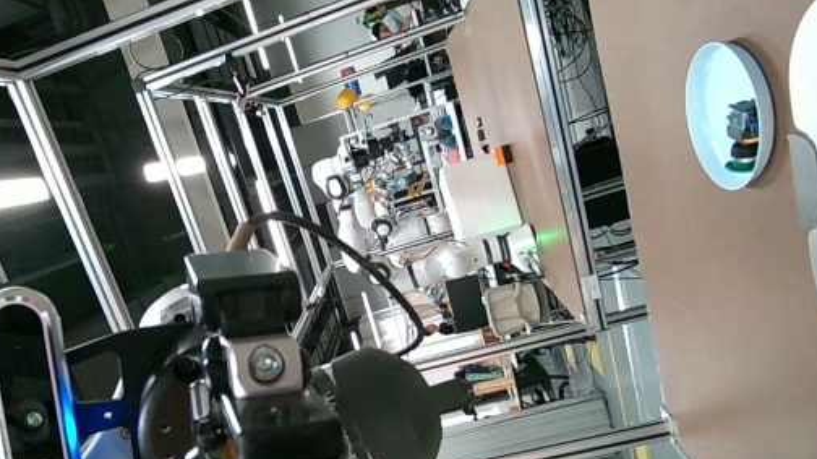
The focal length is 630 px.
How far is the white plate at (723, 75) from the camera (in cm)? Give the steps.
Real span ≈ 18.1 cm
Edge pixels: (730, 44), (730, 188)
Apparent span = 188 − 44 = 144 px
Distance = focal length × real span ÷ apparent span = 630 × 18.1 ÷ 144 = 79.2 cm
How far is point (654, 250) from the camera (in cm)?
122.7
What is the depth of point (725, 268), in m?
0.931
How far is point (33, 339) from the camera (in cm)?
25.0
